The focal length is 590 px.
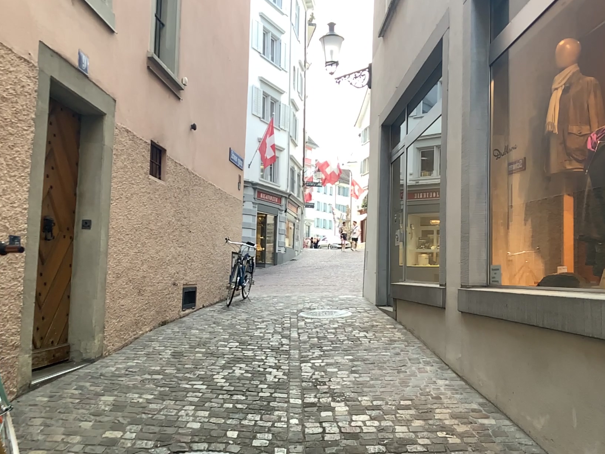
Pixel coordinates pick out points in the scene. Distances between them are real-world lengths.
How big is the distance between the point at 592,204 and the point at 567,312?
113cm

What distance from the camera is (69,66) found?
15.0ft

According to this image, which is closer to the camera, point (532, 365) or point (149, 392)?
point (532, 365)

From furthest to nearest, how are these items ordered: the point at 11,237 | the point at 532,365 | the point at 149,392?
the point at 149,392 > the point at 11,237 > the point at 532,365

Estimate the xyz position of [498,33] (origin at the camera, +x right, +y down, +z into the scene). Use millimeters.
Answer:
(1520, -1500, 4579)

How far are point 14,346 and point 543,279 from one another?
367 centimetres

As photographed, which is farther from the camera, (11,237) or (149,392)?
(149,392)

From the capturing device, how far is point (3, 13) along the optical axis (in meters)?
3.55

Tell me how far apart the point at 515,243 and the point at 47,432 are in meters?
3.46

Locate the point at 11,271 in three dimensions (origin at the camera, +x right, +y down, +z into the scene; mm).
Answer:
(-1851, 282, 3756)

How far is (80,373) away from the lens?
446 centimetres

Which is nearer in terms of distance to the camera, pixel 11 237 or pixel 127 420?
pixel 127 420

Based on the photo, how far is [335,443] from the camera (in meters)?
3.26

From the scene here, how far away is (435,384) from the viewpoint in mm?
4354

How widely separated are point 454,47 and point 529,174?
1192 millimetres

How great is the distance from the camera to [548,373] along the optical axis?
309 cm

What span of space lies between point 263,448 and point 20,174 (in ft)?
7.51

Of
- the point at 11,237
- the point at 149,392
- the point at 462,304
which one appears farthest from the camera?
the point at 462,304

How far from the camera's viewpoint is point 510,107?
4.61 meters

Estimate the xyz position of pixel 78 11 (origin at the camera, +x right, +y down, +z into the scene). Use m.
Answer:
(-1.82, -1.75, 4.79)

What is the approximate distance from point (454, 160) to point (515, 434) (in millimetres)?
2200

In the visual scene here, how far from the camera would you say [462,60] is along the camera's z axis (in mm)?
4687

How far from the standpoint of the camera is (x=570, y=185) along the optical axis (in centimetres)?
408
